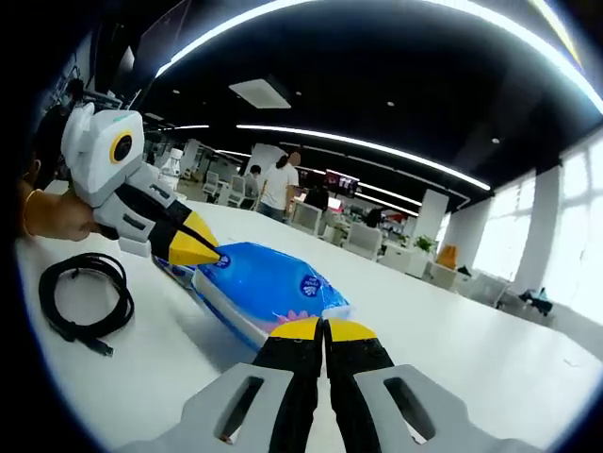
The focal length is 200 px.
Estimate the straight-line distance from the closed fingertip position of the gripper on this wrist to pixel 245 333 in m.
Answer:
0.072

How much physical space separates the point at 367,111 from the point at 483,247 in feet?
12.081

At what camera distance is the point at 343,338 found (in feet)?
0.279

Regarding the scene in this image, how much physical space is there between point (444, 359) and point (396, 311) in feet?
0.563

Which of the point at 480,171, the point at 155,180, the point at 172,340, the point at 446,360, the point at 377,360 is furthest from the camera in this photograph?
the point at 480,171

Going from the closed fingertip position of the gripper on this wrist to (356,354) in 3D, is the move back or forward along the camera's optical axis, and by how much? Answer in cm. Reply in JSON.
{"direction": "back", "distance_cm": 5.7}

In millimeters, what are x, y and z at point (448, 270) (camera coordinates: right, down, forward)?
(2202, 699, 2890)

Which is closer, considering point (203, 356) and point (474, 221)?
point (203, 356)

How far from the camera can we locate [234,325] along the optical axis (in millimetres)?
134

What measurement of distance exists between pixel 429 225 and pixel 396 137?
274.4 cm

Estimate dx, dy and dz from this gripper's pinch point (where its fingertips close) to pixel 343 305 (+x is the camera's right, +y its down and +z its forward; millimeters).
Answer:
(6, 4, 21)

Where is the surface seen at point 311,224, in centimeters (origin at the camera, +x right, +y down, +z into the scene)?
(-13.0, -7.7, 275.6)

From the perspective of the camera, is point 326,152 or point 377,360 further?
point 326,152

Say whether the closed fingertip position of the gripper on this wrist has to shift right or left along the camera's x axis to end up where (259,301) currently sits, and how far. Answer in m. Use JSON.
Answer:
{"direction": "left", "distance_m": 0.058}

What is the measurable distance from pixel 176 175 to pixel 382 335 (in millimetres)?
535

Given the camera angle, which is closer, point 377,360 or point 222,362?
point 377,360

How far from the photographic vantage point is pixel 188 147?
180.22 inches

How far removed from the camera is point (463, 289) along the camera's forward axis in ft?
8.592

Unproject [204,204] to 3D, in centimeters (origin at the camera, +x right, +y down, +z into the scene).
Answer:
(-54.5, -11.9, 82.2)

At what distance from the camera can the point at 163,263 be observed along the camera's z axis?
219mm

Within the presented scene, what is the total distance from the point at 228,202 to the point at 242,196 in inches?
16.26

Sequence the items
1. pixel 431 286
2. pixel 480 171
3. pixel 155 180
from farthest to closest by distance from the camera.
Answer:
pixel 480 171 > pixel 431 286 > pixel 155 180

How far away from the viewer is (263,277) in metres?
0.153

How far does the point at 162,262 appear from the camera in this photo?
219mm

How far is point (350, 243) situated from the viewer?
10.207ft

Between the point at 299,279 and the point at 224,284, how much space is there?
0.064 m

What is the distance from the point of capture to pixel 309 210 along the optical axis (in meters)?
2.783
